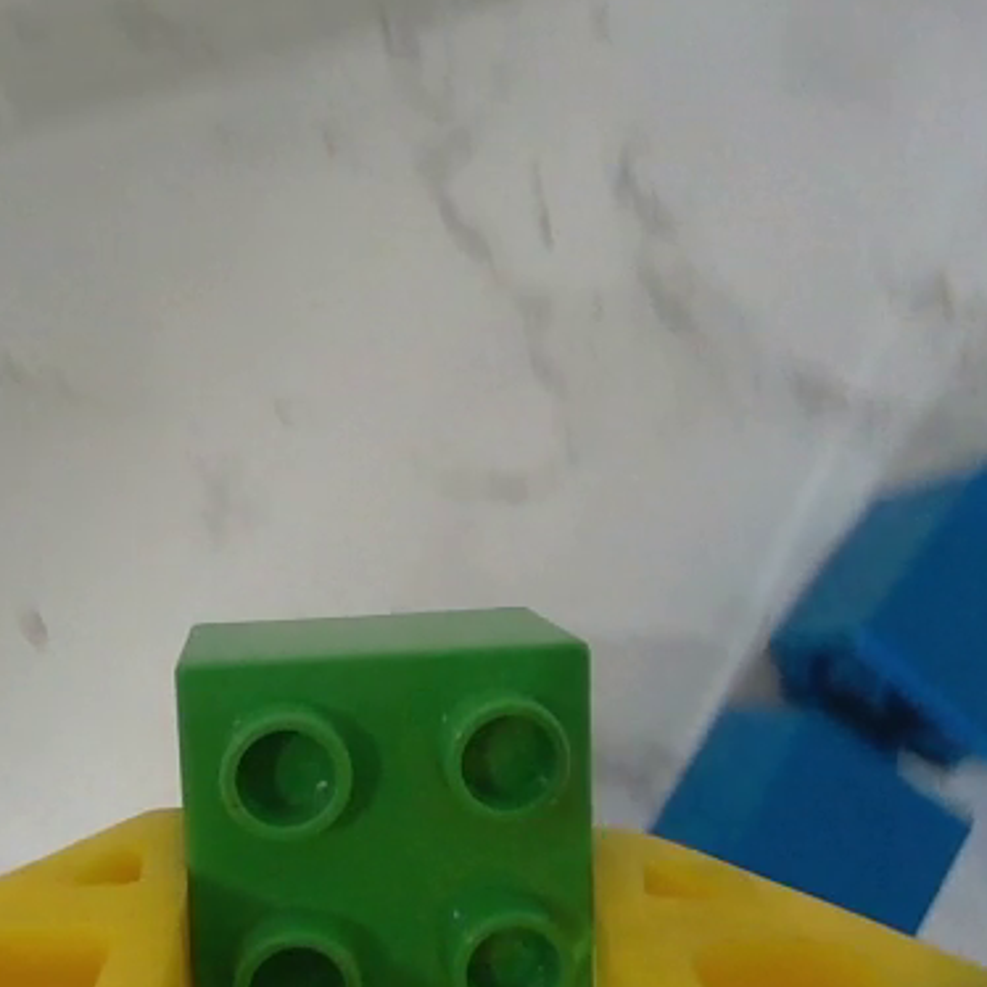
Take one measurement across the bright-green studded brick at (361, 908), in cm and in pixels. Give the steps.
Physical span ~ 3.0 cm
Endpoints: (192, 913), (590, 902)
Apparent span = sqrt((590 - 192)**2 + (913 - 902)**2) = 398 px
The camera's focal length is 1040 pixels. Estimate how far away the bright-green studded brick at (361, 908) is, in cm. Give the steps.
Depth = focal length * physical span / apparent span = 1040 * 3.0 / 398 = 7.8 cm
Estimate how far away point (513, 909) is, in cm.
7.5
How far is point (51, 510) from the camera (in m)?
0.176
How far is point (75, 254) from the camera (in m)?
0.181
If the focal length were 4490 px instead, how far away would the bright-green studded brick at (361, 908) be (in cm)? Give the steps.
Depth = focal length * physical span / apparent span = 4490 * 3.0 / 398 = 33.8 cm
